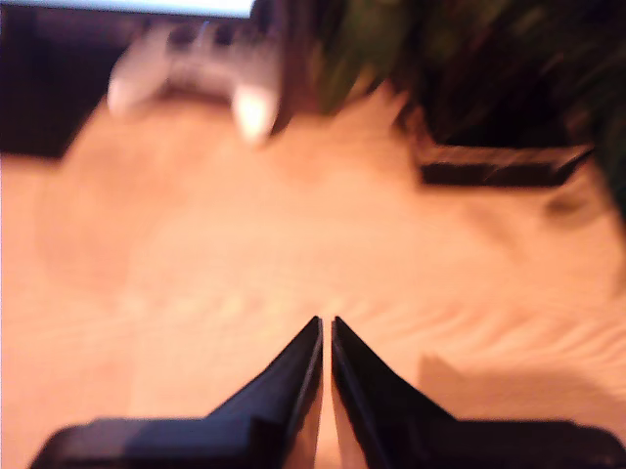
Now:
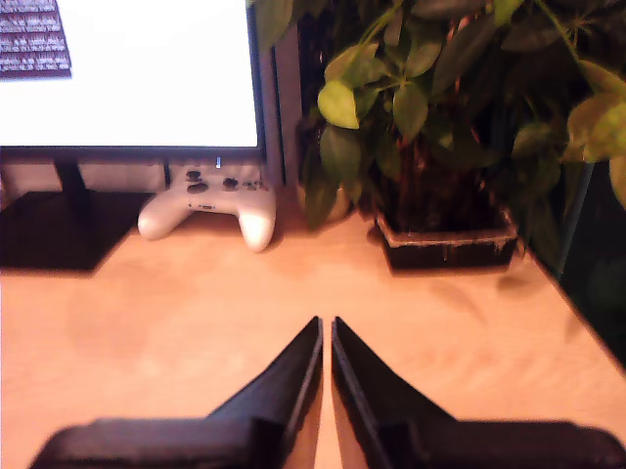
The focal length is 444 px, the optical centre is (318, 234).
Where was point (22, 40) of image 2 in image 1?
out of view
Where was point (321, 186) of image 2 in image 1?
[341, 57]
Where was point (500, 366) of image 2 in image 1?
[532, 326]
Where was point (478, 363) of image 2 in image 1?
[508, 321]
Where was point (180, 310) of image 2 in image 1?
[166, 227]
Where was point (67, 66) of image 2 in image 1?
out of view
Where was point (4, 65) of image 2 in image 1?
out of view
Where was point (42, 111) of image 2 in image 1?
out of view
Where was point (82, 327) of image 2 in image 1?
[54, 245]
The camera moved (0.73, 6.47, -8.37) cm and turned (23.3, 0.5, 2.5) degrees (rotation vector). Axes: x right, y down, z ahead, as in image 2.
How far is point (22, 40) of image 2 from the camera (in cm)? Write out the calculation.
Same point in image 1: out of view, so can't triangulate
Depth by eye ≈ 37.5 cm
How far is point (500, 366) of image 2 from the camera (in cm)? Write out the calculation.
Same point in image 1: (532, 326)
Lens distortion: small
Corrected for the turn = (532, 326) rotated by (-23.3, -0.5, -2.5) degrees = (576, 532)
Disparity in y = 532 - 366 = 166 px
Pixels from centre = 532 - 234 = 298 px
Depth = (focal length × move down - pixels from centre × move ahead) / disparity = (444 × 6.47 - 298 × (-8.37)) / 166 = (2872.68 - (-2494.26)) / 166 = 5366.94 / 166 = 32.3 cm
